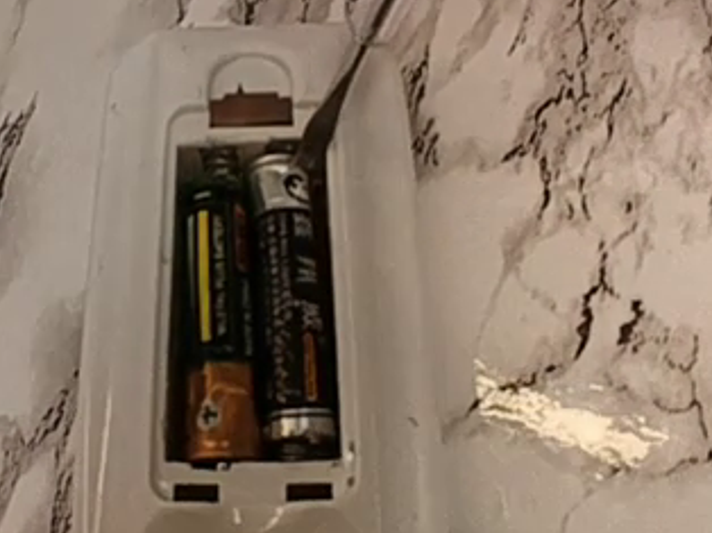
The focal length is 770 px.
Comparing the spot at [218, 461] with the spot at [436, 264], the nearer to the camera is the spot at [218, 461].
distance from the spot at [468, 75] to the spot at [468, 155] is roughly 15 mm
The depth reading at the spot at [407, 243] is 106 mm.
